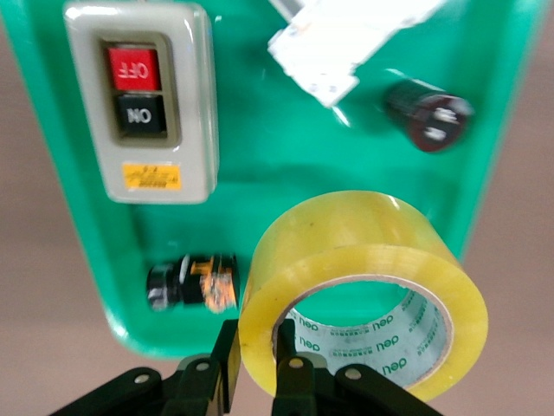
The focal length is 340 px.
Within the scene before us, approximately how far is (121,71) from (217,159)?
78 mm

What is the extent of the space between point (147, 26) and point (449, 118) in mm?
147

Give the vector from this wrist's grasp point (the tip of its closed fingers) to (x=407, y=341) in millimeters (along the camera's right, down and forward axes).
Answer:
(79, 8, 16)

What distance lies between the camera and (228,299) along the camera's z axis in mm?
254

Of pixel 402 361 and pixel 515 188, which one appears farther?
pixel 515 188

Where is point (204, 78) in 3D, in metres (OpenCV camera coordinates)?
(-0.038, -0.067, 0.168)

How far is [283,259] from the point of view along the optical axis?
13.6 cm

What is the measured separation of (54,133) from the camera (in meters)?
0.188

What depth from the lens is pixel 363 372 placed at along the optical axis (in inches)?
4.30

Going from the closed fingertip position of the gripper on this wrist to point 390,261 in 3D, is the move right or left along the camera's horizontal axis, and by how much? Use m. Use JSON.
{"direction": "right", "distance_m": 0.052}

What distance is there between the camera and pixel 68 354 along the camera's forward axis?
0.329m

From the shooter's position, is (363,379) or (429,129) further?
(429,129)

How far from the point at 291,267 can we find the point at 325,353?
0.091 metres

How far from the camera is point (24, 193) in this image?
0.793 ft

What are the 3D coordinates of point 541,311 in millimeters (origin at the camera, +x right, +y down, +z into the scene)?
(234, 89, 298)

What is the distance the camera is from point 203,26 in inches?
6.41

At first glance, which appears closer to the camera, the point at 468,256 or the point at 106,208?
the point at 106,208

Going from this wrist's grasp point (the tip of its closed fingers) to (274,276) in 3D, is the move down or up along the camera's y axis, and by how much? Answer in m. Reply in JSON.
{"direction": "up", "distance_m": 0.037}

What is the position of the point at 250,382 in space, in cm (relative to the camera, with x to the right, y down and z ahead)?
(-3.1, 18.0, 35.1)

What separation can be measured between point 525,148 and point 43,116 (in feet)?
0.979

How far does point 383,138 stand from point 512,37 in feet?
0.269

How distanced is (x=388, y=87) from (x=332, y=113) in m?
0.037

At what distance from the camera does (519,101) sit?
8.22 inches

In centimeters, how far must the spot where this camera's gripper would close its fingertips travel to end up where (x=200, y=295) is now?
10.1

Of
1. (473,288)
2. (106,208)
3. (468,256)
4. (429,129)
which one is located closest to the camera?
(473,288)

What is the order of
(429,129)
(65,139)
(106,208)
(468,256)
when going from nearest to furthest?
1. (429,129)
2. (65,139)
3. (106,208)
4. (468,256)

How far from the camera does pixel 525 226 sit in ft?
0.833
